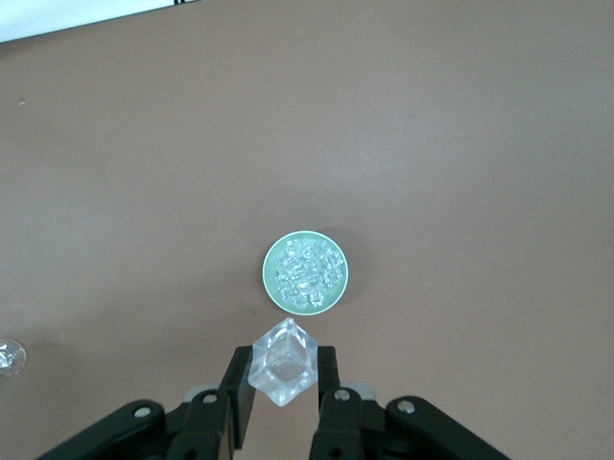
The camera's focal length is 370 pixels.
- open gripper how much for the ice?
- Roughly 10.6 centimetres
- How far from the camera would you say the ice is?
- Roughly 60.2 centimetres
